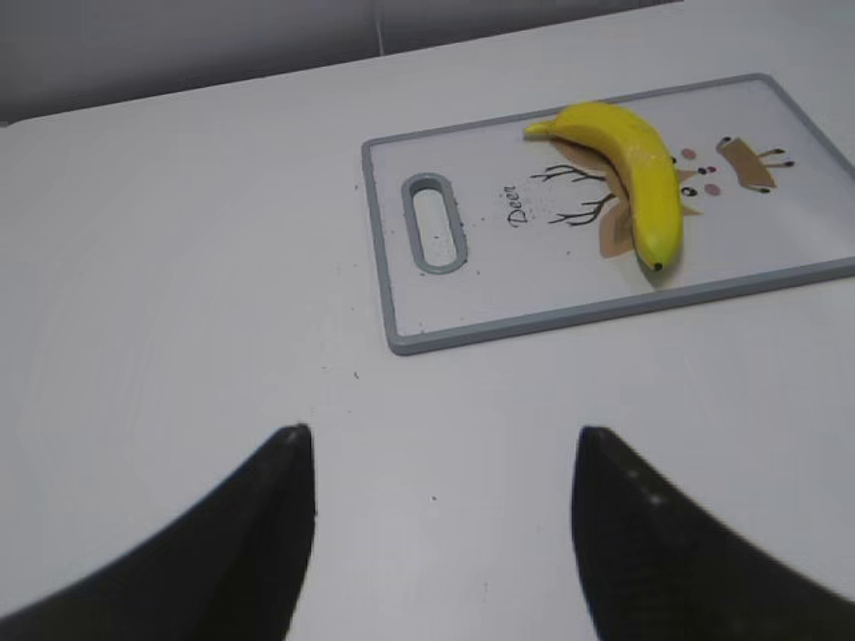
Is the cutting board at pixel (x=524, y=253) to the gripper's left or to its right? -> right
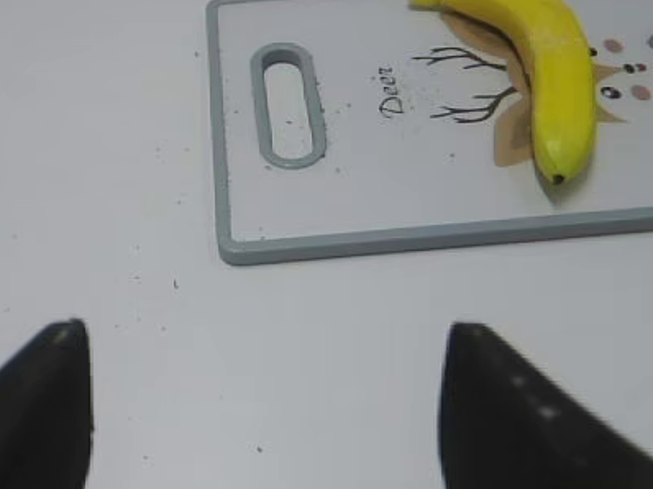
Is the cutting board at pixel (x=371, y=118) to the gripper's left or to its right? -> right
